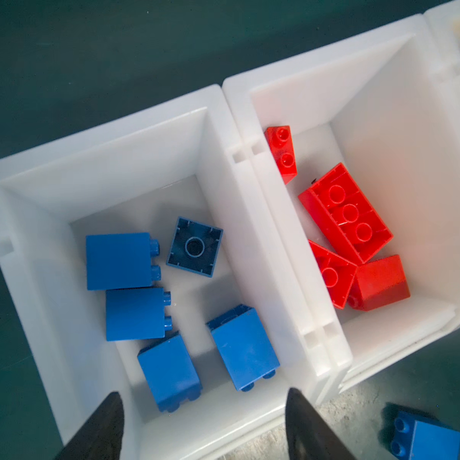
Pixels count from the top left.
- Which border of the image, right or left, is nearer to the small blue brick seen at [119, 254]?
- left
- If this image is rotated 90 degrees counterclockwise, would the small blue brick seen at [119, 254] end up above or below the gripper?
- below
